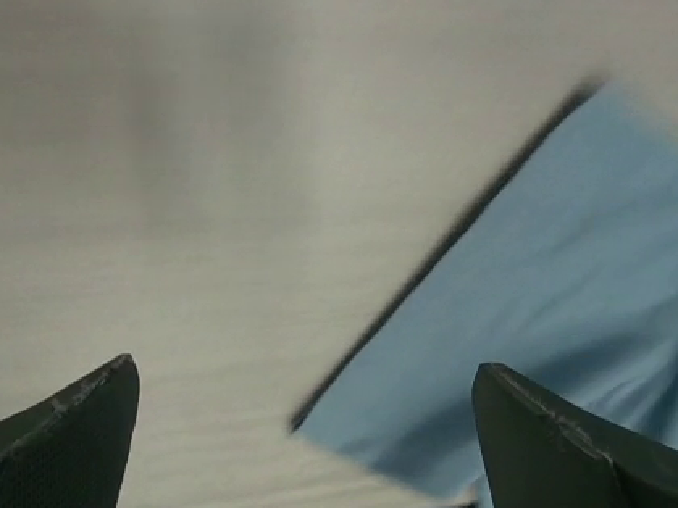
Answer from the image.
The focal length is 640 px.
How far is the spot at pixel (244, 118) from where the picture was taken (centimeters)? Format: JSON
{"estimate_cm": 23.6}

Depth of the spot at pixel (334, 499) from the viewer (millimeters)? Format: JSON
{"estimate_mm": 317}

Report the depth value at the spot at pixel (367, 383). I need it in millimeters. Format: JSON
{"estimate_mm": 298}

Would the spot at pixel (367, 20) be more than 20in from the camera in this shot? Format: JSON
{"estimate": false}

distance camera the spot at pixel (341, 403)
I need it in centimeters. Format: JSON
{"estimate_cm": 29.8}

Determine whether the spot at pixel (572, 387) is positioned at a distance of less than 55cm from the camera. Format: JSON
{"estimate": true}

